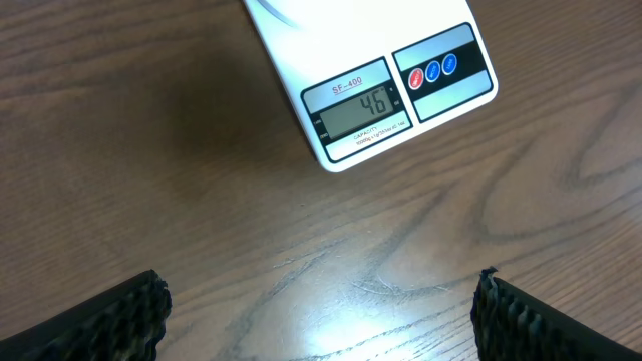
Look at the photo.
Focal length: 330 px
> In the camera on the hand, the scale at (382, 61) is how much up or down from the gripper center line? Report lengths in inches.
Up by 2 in.
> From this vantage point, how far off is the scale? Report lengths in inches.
9 in.
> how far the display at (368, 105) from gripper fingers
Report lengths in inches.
6 in.
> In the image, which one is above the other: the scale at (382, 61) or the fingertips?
The scale at (382, 61).
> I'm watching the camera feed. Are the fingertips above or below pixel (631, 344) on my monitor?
Above.
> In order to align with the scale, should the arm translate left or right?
Right.
